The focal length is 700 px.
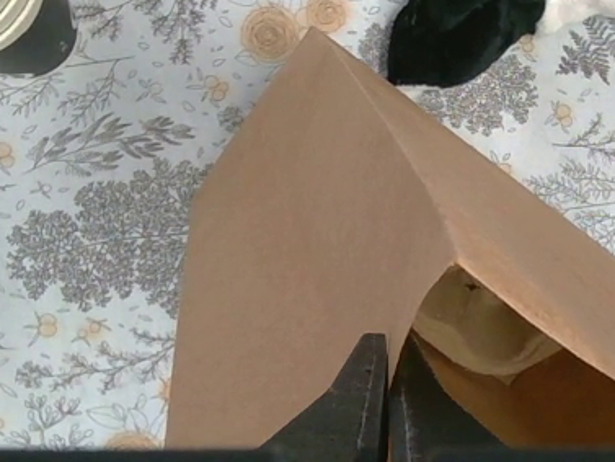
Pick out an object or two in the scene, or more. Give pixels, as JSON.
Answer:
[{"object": "bag", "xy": [314, 211]}]

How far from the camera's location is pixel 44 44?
0.429 metres

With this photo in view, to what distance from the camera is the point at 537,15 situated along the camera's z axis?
44.5 cm

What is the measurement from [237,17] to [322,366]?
14.79 inches

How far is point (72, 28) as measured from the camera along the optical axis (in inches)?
18.37

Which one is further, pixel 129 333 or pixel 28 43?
pixel 129 333

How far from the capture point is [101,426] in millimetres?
490

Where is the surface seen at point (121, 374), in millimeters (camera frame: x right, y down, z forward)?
(-123, 97, 490)

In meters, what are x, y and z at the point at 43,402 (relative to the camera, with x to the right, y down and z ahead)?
(-0.173, 0.115, 0.490)

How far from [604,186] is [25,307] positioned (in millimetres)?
410

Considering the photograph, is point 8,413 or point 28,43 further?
point 8,413

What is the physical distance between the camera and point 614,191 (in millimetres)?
490

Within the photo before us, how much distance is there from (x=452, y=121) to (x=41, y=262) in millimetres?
294

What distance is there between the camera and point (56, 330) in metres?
0.490

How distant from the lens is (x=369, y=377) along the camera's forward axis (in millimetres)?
112

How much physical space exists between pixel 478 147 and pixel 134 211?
241 millimetres

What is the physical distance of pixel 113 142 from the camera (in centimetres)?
49.1
